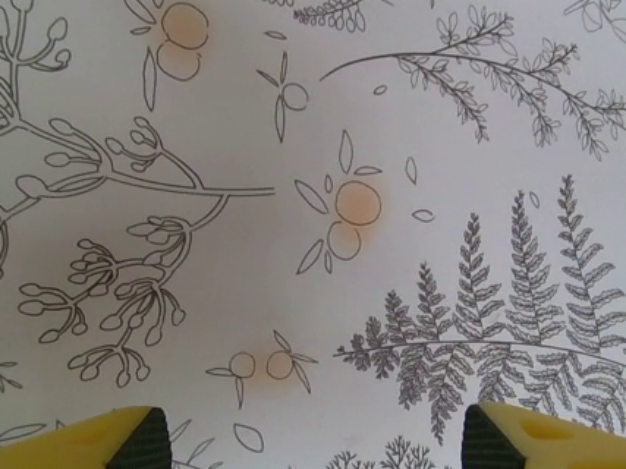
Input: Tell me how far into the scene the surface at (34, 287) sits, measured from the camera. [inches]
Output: about 4.5in
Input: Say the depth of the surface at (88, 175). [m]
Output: about 0.117m
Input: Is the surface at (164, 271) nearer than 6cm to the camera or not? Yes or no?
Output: no
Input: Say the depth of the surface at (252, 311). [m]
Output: about 0.132m
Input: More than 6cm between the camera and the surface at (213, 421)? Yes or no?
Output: yes
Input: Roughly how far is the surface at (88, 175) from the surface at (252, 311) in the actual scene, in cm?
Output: about 4.7cm
